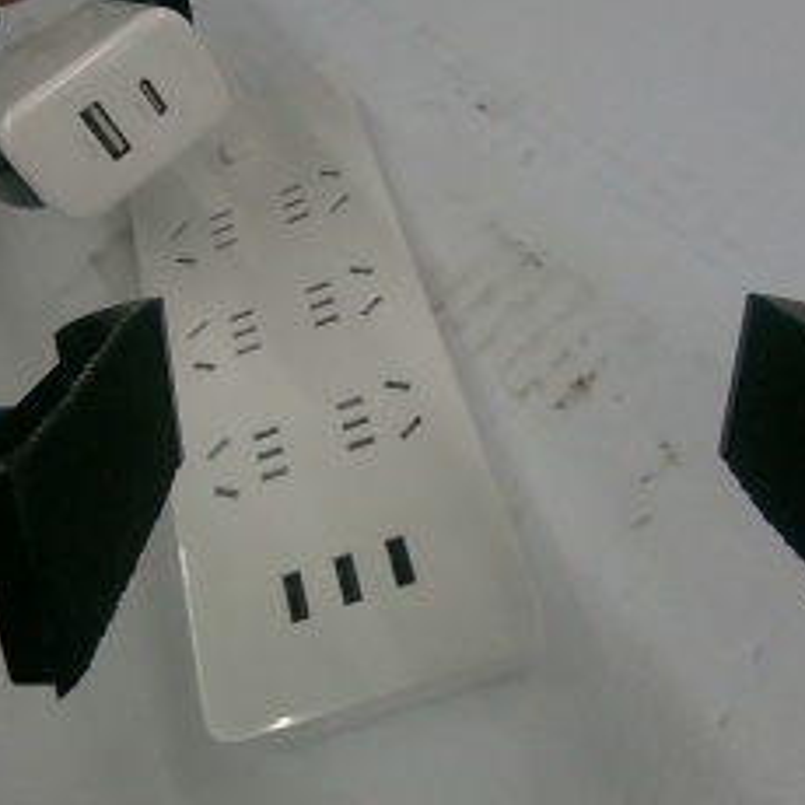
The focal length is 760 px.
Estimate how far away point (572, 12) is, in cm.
30.6
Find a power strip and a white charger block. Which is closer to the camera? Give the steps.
Power strip: pixel (358, 586), depth: about 18.8 cm
White charger block: pixel (99, 96), depth: about 15.6 cm
Compare the depths: 15.6 < 18.8
Closer to the camera: white charger block
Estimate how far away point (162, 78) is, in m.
0.16
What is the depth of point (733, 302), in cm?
23.4
